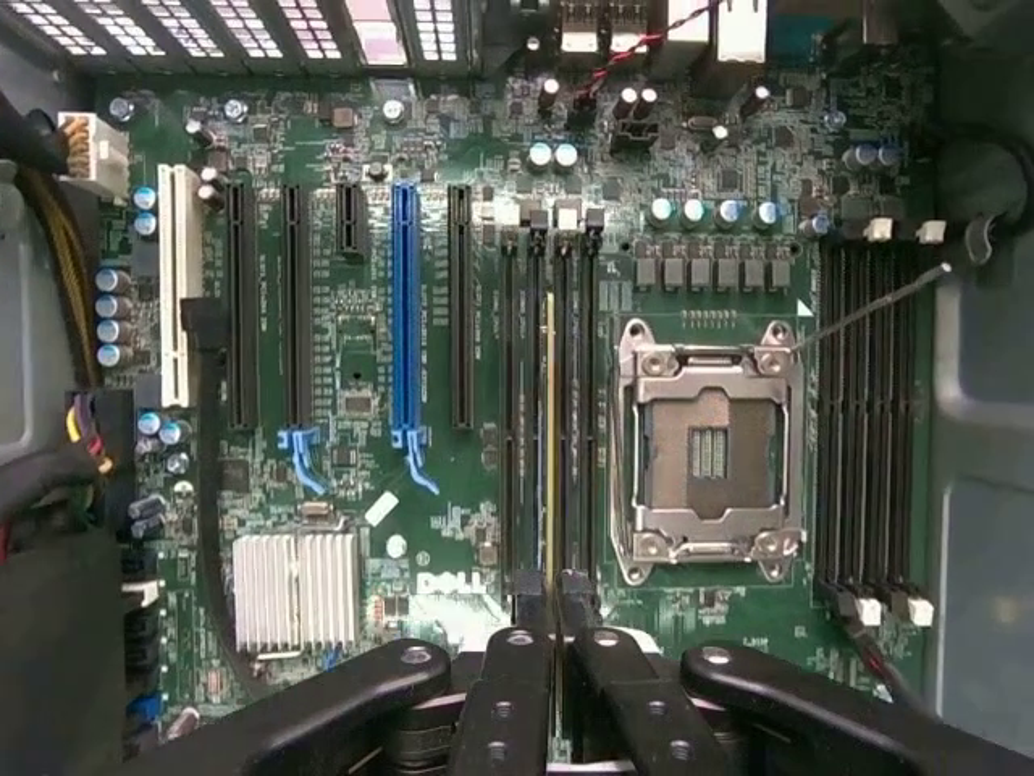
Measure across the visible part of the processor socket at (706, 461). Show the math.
Actual size ≈ 8.3 cm
Opposite edges: (706, 346), (706, 561)
Size in the image = 561 - 346 = 215 px
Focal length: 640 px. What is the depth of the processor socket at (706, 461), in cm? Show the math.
Depth = focal length × actual size / size in the image = 640 × 8.3 / 215 = 24.7 cm
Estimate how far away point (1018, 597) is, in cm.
21.4
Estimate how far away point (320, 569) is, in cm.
23.8
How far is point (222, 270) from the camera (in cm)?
24.0
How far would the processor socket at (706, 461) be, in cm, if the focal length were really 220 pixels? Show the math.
Depth = focal length × actual size / size in the image = 220 × 8.3 / 215 = 8.5 cm
